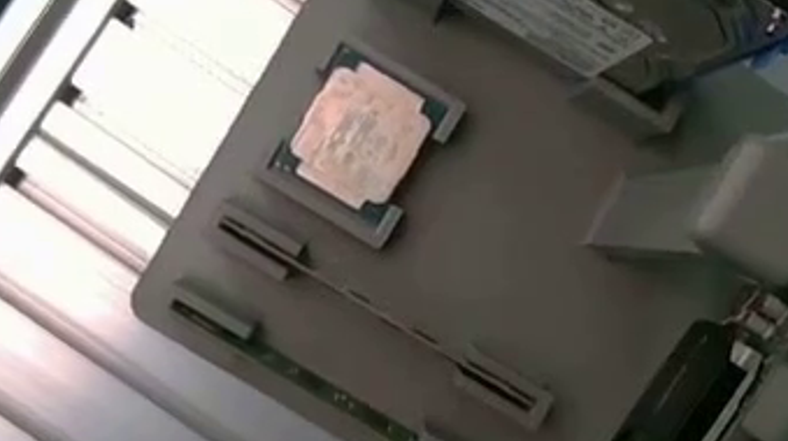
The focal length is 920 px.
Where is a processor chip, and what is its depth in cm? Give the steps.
Position in the image: (361, 135)
Endpoints: (327, 191), (394, 80)
Size in pixels = sqrt((394 - 327)^2 + (191 - 80)^2) = 130 px
True size: about 4.9 cm
Distance from the camera = focal length * true size / size in pixels = 920 * 4.9 / 130 = 34.7 cm
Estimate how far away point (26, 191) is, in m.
0.369
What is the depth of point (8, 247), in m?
0.368
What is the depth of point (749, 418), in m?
0.373
